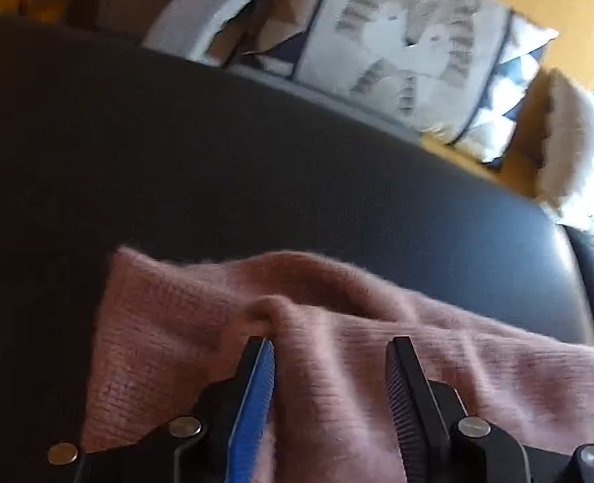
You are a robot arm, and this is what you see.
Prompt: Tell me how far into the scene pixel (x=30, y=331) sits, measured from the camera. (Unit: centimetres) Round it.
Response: 15 cm

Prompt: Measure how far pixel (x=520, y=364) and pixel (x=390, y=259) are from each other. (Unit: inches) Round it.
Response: 4 in

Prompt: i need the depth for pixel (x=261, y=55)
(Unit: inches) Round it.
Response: 26 in

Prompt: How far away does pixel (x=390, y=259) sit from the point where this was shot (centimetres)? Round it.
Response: 25 cm

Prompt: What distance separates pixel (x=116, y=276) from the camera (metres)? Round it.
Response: 0.16 m

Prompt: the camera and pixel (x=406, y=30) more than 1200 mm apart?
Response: no

